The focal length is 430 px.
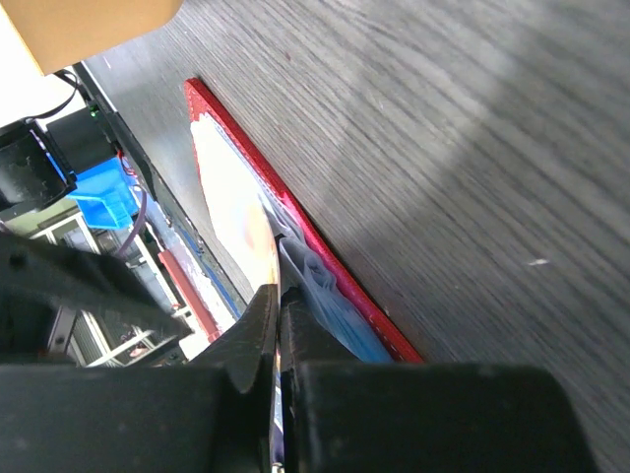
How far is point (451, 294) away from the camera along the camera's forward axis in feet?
0.273

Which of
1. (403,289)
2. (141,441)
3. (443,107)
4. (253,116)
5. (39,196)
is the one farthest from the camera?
(39,196)

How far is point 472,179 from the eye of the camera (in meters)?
0.063

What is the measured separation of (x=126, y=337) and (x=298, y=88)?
163.36 inches

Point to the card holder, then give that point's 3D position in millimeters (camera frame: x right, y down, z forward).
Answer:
[308,232], at (-2, -1, 122)

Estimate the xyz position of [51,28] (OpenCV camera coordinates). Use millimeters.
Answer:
(-58, -46, 89)

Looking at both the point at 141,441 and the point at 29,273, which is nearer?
the point at 141,441

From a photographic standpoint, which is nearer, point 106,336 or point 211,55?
point 211,55

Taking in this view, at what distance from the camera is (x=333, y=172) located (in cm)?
9.8

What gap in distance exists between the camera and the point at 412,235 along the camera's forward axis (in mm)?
84

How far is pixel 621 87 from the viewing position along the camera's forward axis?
4.1 cm

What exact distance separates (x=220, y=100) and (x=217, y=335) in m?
0.717

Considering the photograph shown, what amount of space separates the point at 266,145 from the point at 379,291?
5.3cm

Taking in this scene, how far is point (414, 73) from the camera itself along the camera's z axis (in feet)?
0.201

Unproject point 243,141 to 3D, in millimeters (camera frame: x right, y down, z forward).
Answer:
(-23, -30, 133)

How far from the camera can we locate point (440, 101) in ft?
0.198

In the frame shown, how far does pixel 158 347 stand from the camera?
3.780 meters

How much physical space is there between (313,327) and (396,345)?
25 millimetres
